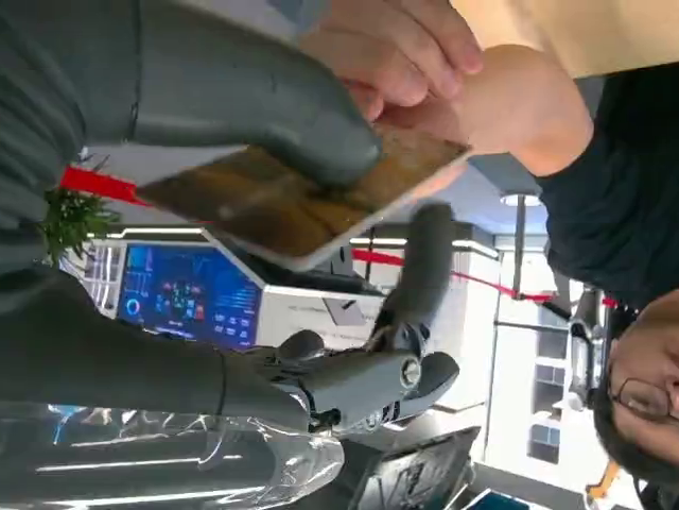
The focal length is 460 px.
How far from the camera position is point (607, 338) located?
174.4cm

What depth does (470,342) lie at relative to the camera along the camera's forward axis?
208.14 inches

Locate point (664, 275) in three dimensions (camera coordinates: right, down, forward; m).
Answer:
(0.441, 0.028, 0.600)

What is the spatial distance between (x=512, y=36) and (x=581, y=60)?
9.0cm

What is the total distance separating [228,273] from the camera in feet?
22.447

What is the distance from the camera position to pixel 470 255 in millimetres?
5409

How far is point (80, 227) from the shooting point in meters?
2.566

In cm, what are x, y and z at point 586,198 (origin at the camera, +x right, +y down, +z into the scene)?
(29.5, -6.8, 53.5)

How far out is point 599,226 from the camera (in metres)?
0.577

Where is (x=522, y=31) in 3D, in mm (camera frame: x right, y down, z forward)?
(198, -242, 488)

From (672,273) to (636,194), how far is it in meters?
0.130

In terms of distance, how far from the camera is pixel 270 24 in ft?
6.370

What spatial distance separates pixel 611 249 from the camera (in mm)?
598

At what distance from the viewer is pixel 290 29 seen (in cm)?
195.2
